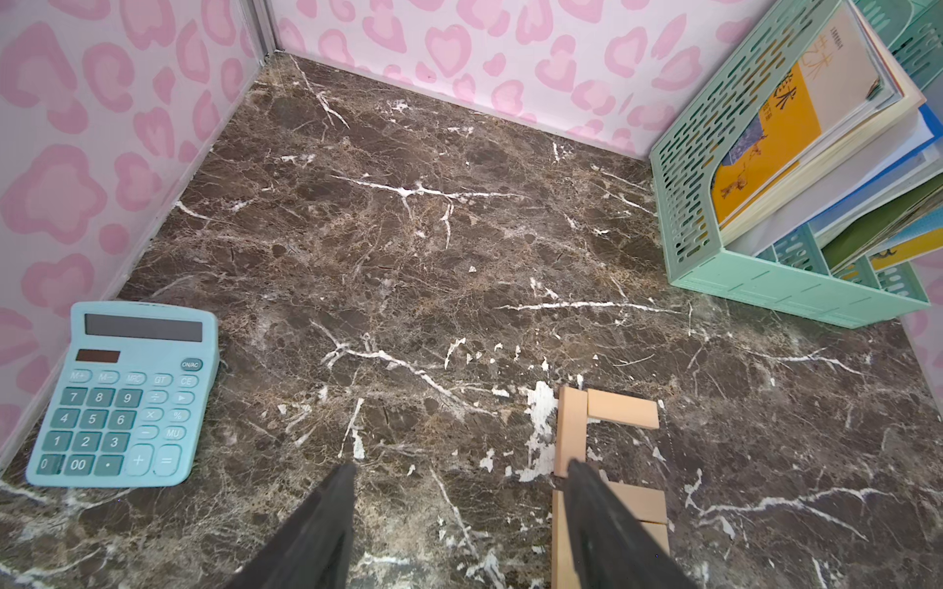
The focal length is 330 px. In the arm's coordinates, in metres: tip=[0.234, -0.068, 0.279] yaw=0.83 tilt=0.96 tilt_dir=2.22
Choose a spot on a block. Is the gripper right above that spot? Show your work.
Block: at (607, 406)
Where the gripper would land: (394, 474)
Error right in the picture: about 0.235 m
Error up in the picture: about 0.063 m
Picture right, in the arm's axes = (cos(yaw), sin(yaw)) = (cos(0.83), sin(0.83)) = (0.675, 0.738)
Picture up, in the arm's axes = (-sin(yaw), cos(yaw)) = (-0.738, 0.675)
Move = error right * picture right + error up * picture up = 0.235 * (0.675, 0.738) + 0.063 * (-0.738, 0.675) = (0.112, 0.216) m
Target = tip + move = (0.234, -0.068) + (0.112, 0.216) = (0.346, 0.148) m
Length of the move = sqrt(0.112^2 + 0.216^2) = 0.243 m
Lined up (within 0.02 m)? 0.243 >= 0.02, so no
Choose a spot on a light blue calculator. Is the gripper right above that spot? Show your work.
Light blue calculator: at (119, 434)
Where the gripper would land: (394, 474)
Error right in the picture: about -0.232 m
Error up in the picture: about 0.029 m
Picture right, in the arm's axes = (cos(yaw), sin(yaw)) = (cos(0.83), sin(0.83)) = (0.675, 0.738)
Picture up, in the arm's axes = (-sin(yaw), cos(yaw)) = (-0.738, 0.675)
Move = error right * picture right + error up * picture up = -0.232 * (0.675, 0.738) + 0.029 * (-0.738, 0.675) = (-0.178, -0.152) m
Target = tip + move = (0.234, -0.068) + (-0.178, -0.152) = (0.056, -0.220) m
Length of the move = sqrt((-0.178)^2 + (-0.152)^2) = 0.234 m
Lined up (within 0.02 m)? 0.234 >= 0.02, so no
